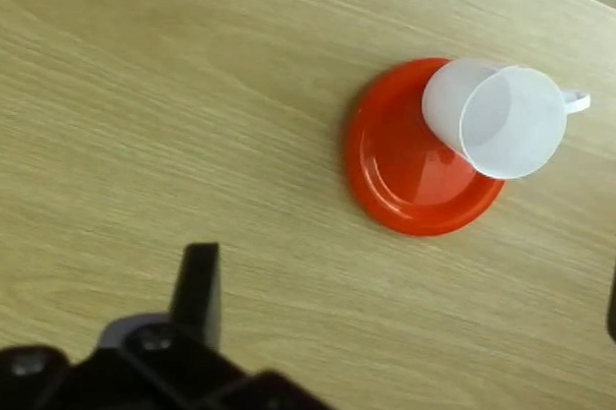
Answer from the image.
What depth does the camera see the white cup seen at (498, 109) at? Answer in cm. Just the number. 47.2
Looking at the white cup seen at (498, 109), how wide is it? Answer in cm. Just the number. 7.1
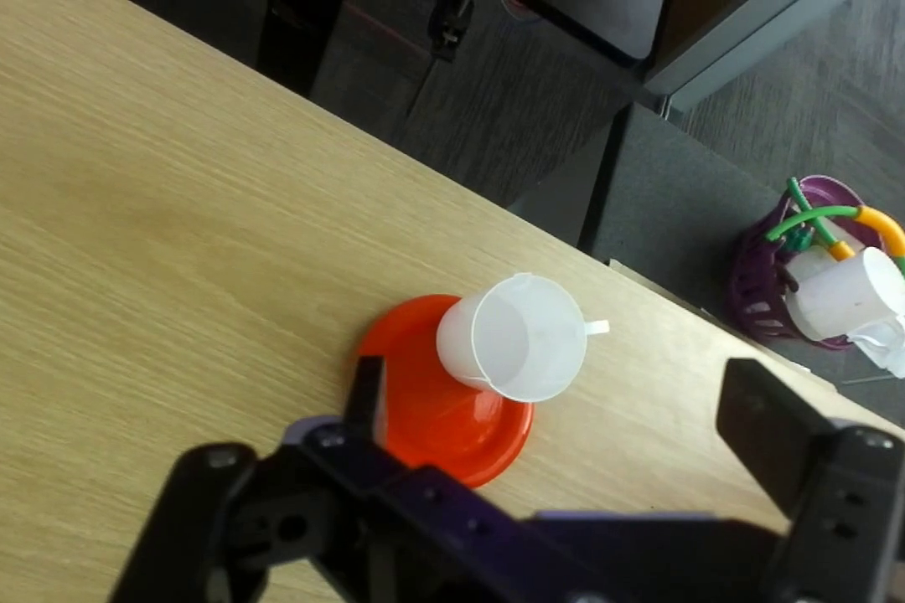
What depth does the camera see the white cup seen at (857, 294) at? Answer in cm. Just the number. 62.0
